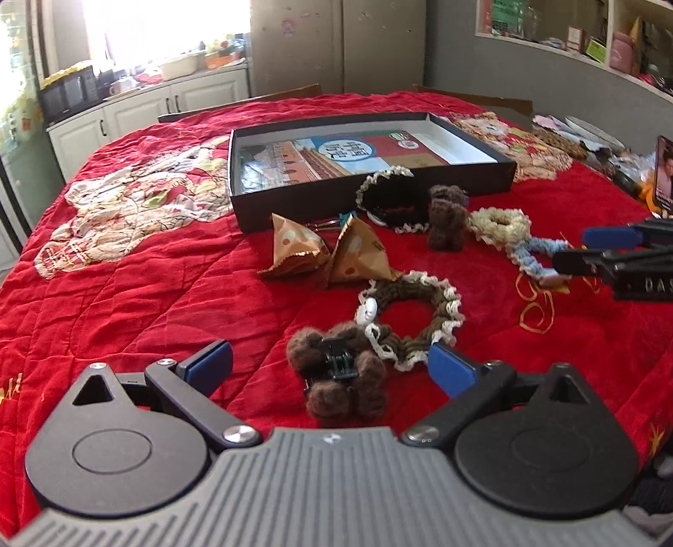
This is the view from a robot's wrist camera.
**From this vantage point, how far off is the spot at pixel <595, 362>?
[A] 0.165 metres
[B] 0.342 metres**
A

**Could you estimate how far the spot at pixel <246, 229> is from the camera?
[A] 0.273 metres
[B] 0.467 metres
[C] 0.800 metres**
A

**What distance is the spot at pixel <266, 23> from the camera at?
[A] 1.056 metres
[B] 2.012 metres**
A

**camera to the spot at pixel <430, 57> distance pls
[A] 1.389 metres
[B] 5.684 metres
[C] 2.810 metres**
A

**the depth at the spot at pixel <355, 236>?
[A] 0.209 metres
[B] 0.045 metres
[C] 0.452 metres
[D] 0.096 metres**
A

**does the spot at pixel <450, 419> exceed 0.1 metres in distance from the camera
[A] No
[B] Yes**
A

